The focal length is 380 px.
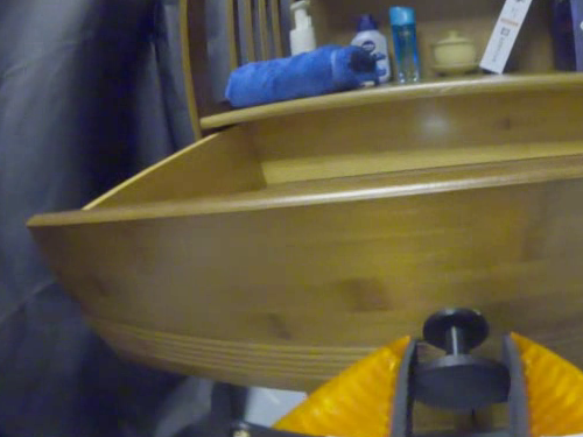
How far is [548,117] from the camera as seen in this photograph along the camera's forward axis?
0.35 metres

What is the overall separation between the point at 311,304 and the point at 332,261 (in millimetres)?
26

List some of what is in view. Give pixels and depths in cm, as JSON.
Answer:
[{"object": "open shelf", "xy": [442, 89], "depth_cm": 30.8}]

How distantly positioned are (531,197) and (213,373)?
18.7 cm

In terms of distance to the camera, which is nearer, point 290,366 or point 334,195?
point 334,195

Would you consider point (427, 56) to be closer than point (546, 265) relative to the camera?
No

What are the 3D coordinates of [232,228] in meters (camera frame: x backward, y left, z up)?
(-0.151, 0.024, -0.005)

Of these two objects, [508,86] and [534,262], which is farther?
[508,86]

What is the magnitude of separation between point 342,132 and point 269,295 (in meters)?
0.35

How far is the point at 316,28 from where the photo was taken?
659 millimetres

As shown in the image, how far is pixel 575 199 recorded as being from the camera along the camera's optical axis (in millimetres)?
102

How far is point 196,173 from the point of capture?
14.73 inches

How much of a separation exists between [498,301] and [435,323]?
26 millimetres

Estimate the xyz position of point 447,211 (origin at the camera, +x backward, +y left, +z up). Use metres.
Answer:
(-0.119, -0.051, 0.003)

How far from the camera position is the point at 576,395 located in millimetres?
74

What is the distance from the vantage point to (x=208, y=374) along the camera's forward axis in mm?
198

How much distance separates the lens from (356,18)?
62.2cm

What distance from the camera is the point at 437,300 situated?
0.13 meters
